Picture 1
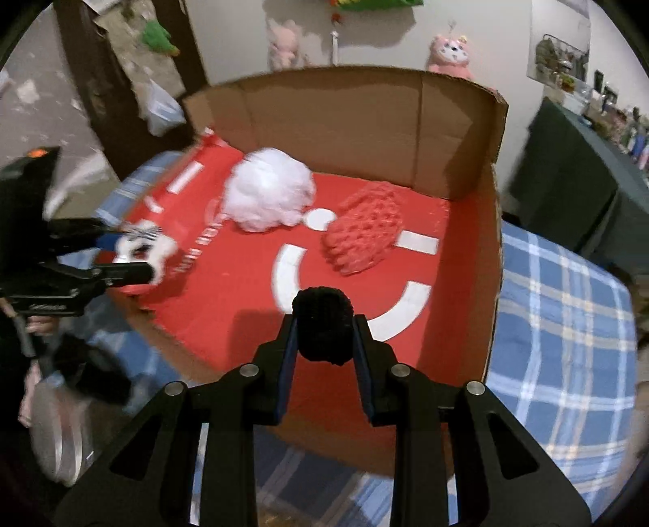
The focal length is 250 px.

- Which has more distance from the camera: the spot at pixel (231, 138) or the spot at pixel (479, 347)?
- The spot at pixel (231, 138) is farther.
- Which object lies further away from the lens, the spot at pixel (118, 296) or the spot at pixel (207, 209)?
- The spot at pixel (207, 209) is further away.
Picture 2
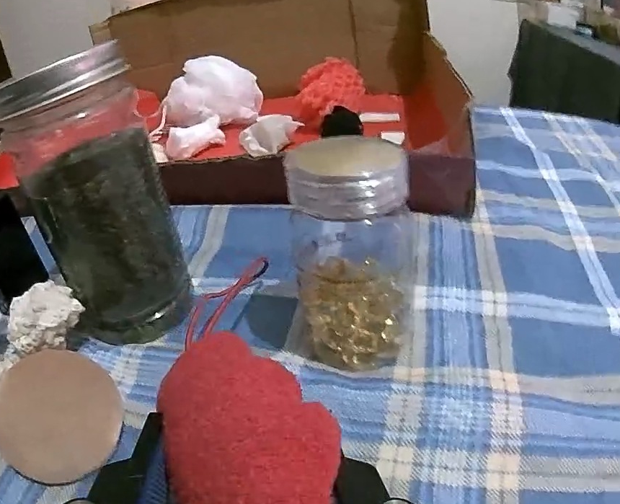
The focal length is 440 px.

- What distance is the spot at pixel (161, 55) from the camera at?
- The spot at pixel (161, 55) sits about 467 millimeters away.
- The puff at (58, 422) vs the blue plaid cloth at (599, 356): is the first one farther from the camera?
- no
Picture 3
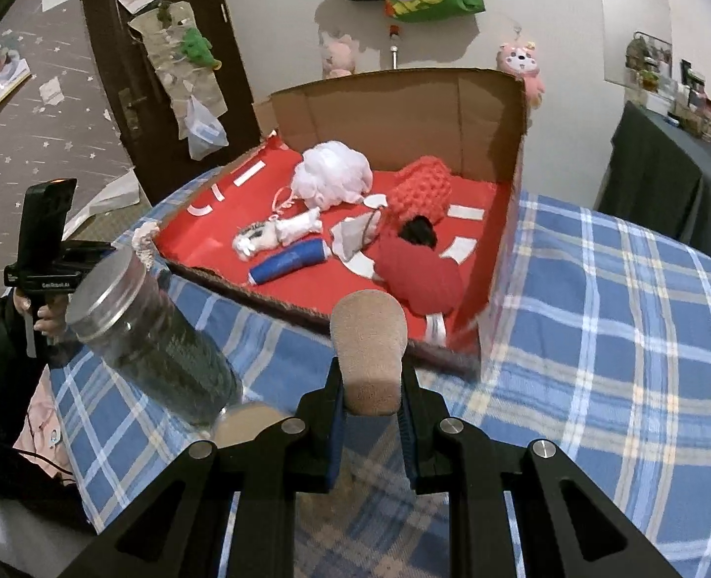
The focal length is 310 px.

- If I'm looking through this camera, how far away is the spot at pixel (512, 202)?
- I'd estimate 169 millimeters.
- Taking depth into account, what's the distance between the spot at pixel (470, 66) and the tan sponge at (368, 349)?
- Around 1238 millimeters, point to point.
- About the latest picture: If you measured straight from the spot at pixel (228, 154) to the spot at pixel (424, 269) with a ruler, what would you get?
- Around 1645 millimeters, point to point.
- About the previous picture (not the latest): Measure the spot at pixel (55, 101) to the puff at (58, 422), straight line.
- I get 115 millimeters.
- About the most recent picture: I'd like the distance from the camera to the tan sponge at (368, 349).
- 101 millimeters.
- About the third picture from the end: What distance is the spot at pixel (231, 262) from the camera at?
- Around 238 millimeters.
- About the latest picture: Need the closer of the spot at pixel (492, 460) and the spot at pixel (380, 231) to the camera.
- Looks like the spot at pixel (492, 460).
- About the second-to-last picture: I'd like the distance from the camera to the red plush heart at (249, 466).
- 77 millimeters from the camera.
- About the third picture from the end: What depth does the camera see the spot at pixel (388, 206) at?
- The spot at pixel (388, 206) sits about 193 millimeters away.
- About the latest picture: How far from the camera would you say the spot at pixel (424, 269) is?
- Around 206 millimeters.
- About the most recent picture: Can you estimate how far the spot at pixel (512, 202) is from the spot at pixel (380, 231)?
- Around 140 millimeters.
